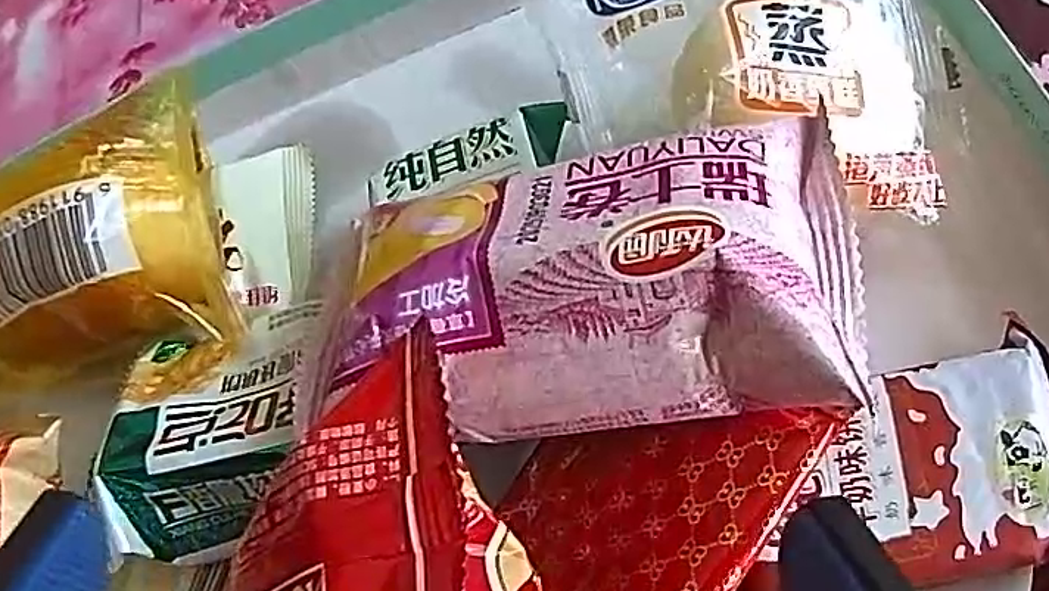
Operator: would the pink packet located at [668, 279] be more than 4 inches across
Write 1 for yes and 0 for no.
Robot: 0
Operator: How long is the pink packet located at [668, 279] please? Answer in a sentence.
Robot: The longest measurement of the pink packet located at [668, 279] is around 3.4 inches.
